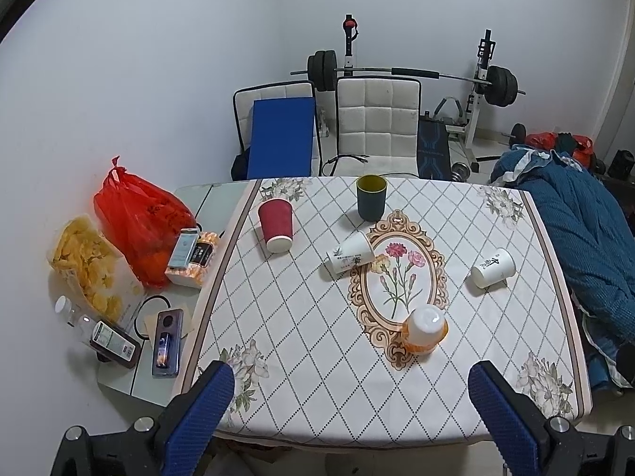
> If the phone got shoved toward the red cup at pixel column 275, row 213, would it move to the right from the camera's view?
a. yes b. no
a
> Turn the picture a quarter turn clockwise: would the dark green cup at pixel column 372, row 186 be below or above the red cup at pixel column 275, row 213?
a. below b. above
a
> After rotating the image 360 degrees, is the dark green cup at pixel column 372, row 186 on the right or left of the small white cup at pixel column 498, row 265?
a. right b. left
b
> To tow the phone closer to the centre of the photo, which side of it should the rope be tied to, right or left?
a. left b. right
b
> Dragging the red bag at pixel column 141, row 218 to the left in the image: toward the centre or away from the centre?
a. toward the centre b. away from the centre
b
